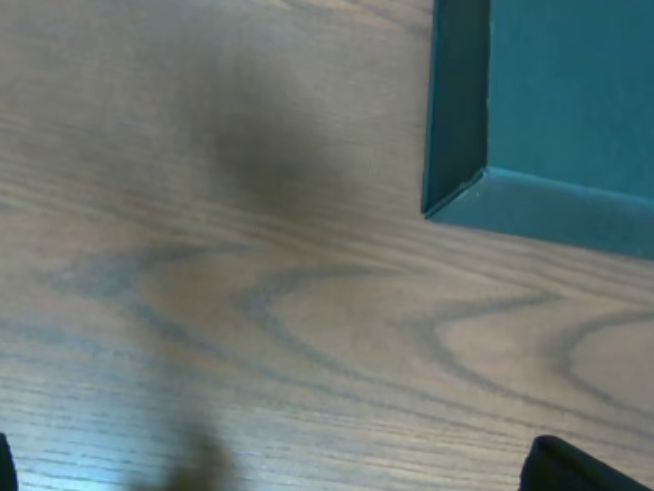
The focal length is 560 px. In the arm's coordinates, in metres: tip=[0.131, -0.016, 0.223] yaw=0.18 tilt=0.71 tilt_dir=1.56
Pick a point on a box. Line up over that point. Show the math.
Box: pixel (612, 145)
Spot straight below the gripper: (193, 422)
Gap right in the picture ≈ 0.223 m
Gap up in the picture ≈ 0.154 m
Picture right, in the arm's axes = (cos(yaw), sin(yaw)) = (cos(0.18), sin(0.18)) = (0.984, 0.179)
Picture up, in the arm's axes = (-sin(yaw), cos(yaw)) = (-0.179, 0.984)
Move = gap right * picture right + gap up * picture up = 0.223 * (0.984, 0.179) + 0.154 * (-0.179, 0.984) = (0.192, 0.191) m
Goal = tip + move = (0.131, -0.016) + (0.192, 0.191) = (0.323, 0.175) m
Distance to move = sqrt(0.192^2 + 0.191^2) = 0.271 m
Already lined up (within 0.02 m)? 0.271 >= 0.02, so no
